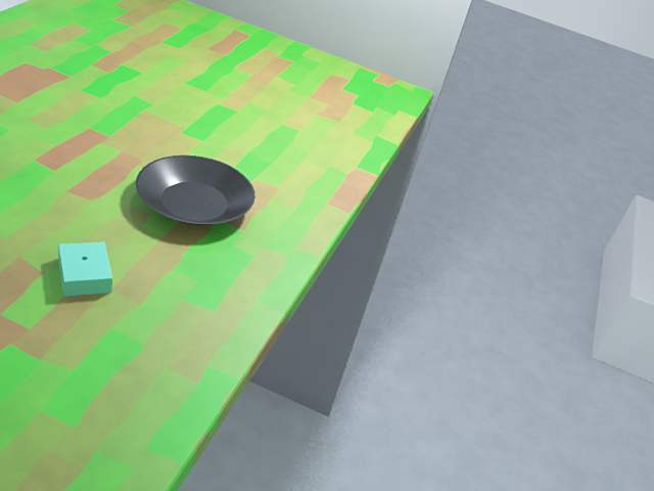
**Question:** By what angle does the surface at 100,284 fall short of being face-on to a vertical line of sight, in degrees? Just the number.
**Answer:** 89

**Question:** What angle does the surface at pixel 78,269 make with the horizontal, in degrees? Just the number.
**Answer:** 0

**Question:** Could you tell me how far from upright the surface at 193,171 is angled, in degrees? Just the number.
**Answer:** 55

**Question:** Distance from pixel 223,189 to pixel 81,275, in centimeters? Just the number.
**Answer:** 26

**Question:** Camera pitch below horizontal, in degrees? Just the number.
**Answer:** 37

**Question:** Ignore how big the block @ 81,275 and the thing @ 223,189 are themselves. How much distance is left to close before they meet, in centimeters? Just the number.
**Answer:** 8

